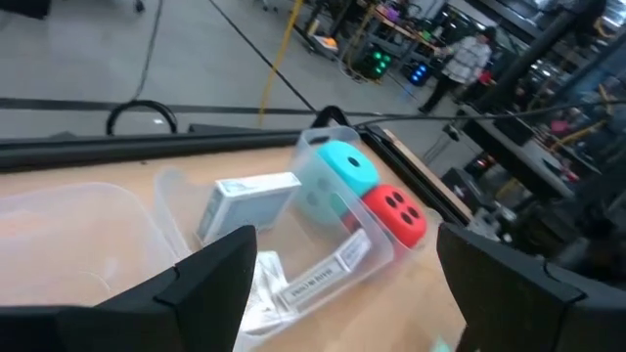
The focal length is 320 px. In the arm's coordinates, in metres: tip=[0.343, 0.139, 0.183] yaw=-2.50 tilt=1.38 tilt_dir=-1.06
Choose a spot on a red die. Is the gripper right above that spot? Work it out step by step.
Red die: at (398, 213)
Going straight down, the gripper lands: below the image
Error right in the image ≈ 0.153 m
Error up in the image ≈ 0.200 m
Image right, in the arm's axes = (cos(yaw), sin(yaw)) = (cos(-2.50), sin(-2.50)) = (-0.801, -0.598)
Image up, in the arm's axes = (-sin(yaw), cos(yaw)) = (0.598, -0.801)
Move = error right · image right + error up · image up = 0.153 · (-0.801, -0.598) + 0.200 · (0.598, -0.801) = (-0.003, -0.252) m
Goal = tip + move = (0.343, 0.139) + (-0.003, -0.252) = (0.340, -0.113) m
Distance to move = √((-0.003)² + (-0.252)²) = 0.252 m
Lined up (within 0.02 m)? 0.252 ≥ 0.02, so no
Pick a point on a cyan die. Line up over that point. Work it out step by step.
Cyan die: at (320, 197)
Going straight down, the gripper lands: below the image
Error right in the image ≈ 0.074 m
Error up in the image ≈ 0.219 m
Image right, in the arm's axes = (cos(yaw), sin(yaw)) = (cos(-2.50), sin(-2.50)) = (-0.801, -0.598)
Image up, in the arm's axes = (-sin(yaw), cos(yaw)) = (0.598, -0.801)
Move = error right · image right + error up · image up = 0.074 · (-0.801, -0.598) + 0.219 · (0.598, -0.801) = (0.072, -0.220) m
Goal = tip + move = (0.343, 0.139) + (0.072, -0.220) = (0.415, -0.081) m
Distance to move = √(0.072² + (-0.220)²) = 0.231 m
Lined up before the move (within 0.02 m)? 0.231 ≥ 0.02, so no
